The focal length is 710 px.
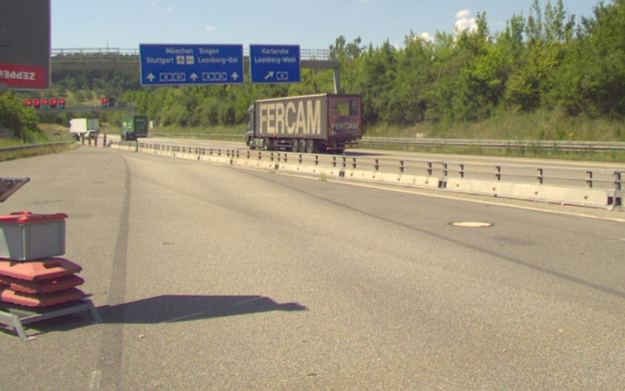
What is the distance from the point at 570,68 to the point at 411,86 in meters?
18.4

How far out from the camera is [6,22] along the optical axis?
20.4ft

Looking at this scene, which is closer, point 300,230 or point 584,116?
point 300,230

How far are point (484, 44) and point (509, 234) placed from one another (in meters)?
48.4

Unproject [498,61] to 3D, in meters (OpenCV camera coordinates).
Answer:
(14.54, -10.14, 54.56)

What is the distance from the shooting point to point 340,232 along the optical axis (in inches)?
423

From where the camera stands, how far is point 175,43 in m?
61.4

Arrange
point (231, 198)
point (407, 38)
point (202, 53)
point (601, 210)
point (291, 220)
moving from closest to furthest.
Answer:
1. point (291, 220)
2. point (601, 210)
3. point (231, 198)
4. point (202, 53)
5. point (407, 38)

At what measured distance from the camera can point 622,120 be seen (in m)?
40.5

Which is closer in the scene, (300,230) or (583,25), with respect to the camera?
(300,230)

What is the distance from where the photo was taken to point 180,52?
202ft

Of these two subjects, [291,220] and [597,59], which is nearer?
[291,220]

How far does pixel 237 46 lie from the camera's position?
2500 inches

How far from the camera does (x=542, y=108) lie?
158 feet

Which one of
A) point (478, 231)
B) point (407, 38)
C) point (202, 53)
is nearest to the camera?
point (478, 231)

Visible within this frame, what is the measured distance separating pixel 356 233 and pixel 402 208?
4.09 metres

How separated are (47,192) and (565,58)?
124ft

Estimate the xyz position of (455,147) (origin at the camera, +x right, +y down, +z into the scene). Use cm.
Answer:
(954, -311, 4706)

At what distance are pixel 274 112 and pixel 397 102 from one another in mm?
14134

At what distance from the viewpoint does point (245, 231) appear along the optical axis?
10.7m

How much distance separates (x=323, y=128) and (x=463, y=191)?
27.7 metres

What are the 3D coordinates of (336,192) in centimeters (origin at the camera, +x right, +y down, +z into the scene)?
(64, -8, 1866)

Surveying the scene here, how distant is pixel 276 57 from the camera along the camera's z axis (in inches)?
2561
